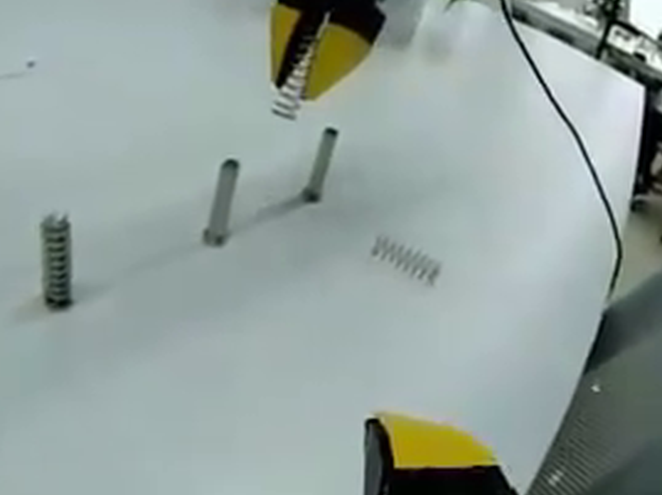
In camera coordinates, the surface at column 503, row 232 has a depth of 459 mm.
Looking through the camera, the surface at column 520, row 414 is about 295 mm away.
From where the picture was taken, the surface at column 599, row 301 is about 419 mm away.
The camera sees the surface at column 333, row 419 at a depth of 257 mm.
The camera sees the surface at column 141, row 323 at a depth of 266 mm.
